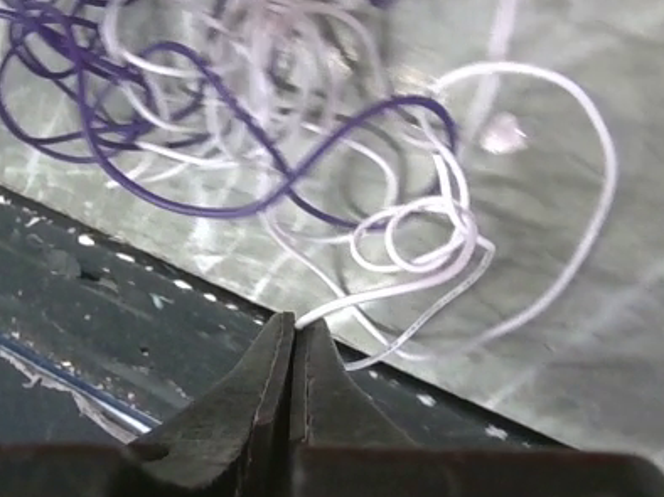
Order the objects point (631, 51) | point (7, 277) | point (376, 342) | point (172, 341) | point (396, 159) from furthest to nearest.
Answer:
point (7, 277), point (172, 341), point (376, 342), point (396, 159), point (631, 51)

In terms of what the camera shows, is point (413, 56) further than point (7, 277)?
No

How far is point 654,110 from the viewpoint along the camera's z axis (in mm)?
141

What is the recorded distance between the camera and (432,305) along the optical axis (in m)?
0.178

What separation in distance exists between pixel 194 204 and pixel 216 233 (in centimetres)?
1.1

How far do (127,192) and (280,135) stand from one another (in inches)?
2.33

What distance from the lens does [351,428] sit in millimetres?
83

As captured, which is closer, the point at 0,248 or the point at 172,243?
the point at 172,243

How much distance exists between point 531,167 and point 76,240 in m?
0.149

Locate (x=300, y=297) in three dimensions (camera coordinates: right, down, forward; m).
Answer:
(-0.009, 0.014, 0.194)

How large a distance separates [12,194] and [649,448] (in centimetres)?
21.2

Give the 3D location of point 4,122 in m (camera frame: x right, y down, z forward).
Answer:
(-0.109, -0.042, 0.216)

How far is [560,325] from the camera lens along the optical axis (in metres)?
0.166

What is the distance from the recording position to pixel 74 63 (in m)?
0.195

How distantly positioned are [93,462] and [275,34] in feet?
0.491

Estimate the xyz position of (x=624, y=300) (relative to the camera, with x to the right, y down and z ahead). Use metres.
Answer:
(0.069, 0.012, 0.157)

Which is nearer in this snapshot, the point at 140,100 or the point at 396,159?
the point at 396,159

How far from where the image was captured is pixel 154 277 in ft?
0.698

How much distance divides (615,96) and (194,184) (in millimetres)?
115

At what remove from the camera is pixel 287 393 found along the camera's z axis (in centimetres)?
9.7

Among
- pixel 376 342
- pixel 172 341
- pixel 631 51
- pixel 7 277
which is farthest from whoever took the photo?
pixel 7 277

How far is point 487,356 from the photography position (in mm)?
177

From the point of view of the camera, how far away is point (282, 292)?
0.643 feet
